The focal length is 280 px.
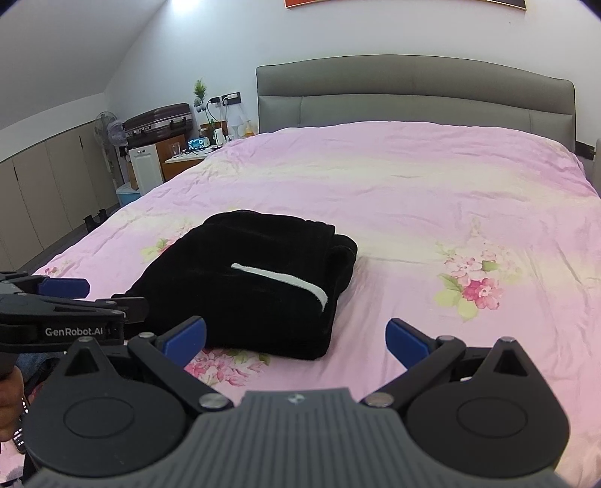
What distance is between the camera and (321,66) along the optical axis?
4.436 feet

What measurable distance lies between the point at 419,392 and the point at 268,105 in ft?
5.854

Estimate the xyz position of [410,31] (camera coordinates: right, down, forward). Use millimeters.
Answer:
(649, -1246, 1115)

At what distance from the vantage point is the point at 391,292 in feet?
1.240

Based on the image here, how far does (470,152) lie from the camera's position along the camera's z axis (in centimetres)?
82.8

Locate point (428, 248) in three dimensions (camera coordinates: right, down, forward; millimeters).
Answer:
(239, -6, 465)

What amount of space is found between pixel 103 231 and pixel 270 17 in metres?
1.707

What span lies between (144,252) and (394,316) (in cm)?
51.3

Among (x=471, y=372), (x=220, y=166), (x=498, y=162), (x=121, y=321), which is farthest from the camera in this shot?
(x=220, y=166)

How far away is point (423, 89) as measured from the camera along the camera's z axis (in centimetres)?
116.0

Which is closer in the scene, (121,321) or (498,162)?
(121,321)

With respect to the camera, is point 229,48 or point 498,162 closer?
point 498,162

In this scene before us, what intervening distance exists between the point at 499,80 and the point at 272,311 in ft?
5.154

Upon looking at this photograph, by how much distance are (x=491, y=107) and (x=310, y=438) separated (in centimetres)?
156.9

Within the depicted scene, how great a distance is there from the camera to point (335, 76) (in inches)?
52.53

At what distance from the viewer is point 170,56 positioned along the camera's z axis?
70.38 inches

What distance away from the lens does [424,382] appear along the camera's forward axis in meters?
0.063

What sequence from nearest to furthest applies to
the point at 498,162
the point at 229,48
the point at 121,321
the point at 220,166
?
the point at 121,321, the point at 498,162, the point at 220,166, the point at 229,48

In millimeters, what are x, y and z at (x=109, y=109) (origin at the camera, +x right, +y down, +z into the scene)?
(-2122, -1629, 2366)

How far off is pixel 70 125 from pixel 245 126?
84.85 inches

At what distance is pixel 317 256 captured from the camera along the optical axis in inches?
14.37

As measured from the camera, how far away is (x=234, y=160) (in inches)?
42.97
